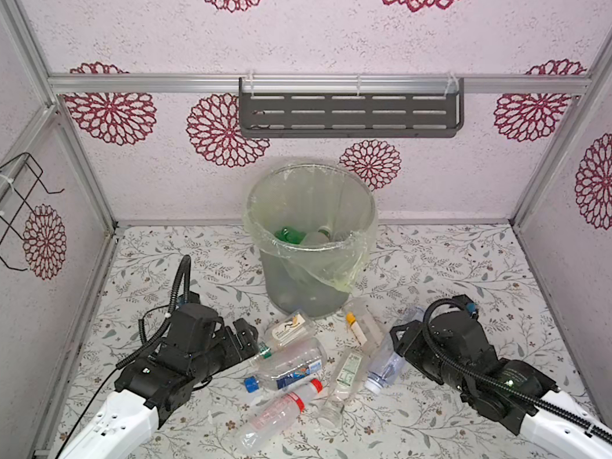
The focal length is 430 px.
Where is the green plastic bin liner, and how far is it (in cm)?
(320, 221), 105.4 cm
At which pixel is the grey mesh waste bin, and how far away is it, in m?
(311, 223), 1.056 m
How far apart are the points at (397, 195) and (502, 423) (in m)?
0.775
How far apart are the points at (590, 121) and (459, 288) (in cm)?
48.3
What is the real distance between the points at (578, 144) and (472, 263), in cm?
37.3
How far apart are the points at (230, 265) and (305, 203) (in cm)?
27.7
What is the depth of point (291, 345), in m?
0.936
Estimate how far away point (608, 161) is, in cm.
93.7
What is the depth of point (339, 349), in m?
0.979
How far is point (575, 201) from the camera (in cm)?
104.5
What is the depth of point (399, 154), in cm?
112.1
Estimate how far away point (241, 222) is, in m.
0.874
